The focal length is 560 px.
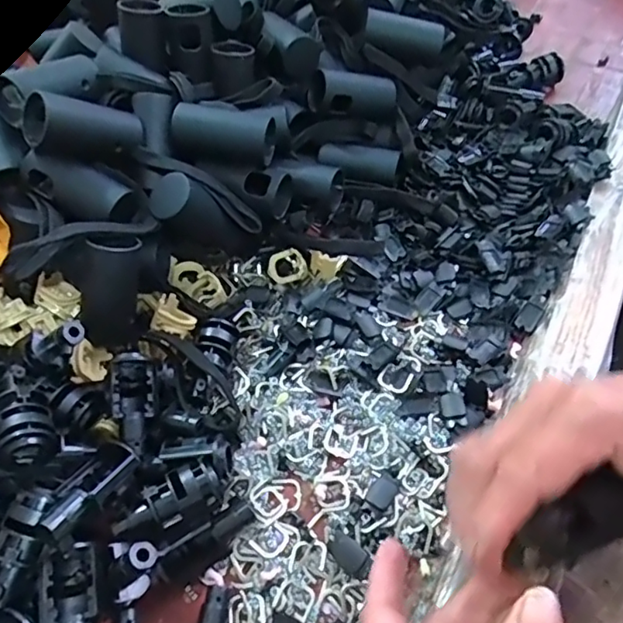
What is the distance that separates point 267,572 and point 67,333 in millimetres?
163

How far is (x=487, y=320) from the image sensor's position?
0.358m

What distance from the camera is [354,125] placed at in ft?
1.388

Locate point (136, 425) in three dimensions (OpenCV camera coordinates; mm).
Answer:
(-91, 60, 292)

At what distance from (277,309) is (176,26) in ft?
0.683

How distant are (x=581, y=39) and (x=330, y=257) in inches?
16.01

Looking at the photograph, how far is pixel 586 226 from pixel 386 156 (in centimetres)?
15.2

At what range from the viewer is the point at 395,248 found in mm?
388

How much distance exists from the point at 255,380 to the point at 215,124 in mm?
162

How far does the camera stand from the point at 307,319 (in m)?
0.366

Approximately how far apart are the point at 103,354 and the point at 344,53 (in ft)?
0.973

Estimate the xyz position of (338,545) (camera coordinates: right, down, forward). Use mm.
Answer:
(14, 120, 287)

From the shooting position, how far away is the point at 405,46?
0.432 meters

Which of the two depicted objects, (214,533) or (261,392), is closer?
(214,533)

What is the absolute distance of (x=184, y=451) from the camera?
28.7 centimetres

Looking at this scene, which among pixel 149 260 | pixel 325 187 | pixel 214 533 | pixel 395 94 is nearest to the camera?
pixel 214 533

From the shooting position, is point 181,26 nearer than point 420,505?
No

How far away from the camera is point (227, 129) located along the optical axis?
0.350 metres

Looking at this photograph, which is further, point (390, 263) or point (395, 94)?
point (395, 94)

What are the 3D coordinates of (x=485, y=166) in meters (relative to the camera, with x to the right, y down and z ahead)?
(0.130, -0.109, 0.419)

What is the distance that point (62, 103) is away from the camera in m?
0.315

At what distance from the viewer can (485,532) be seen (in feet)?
0.673

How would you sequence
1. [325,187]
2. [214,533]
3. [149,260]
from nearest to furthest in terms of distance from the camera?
[214,533] < [149,260] < [325,187]
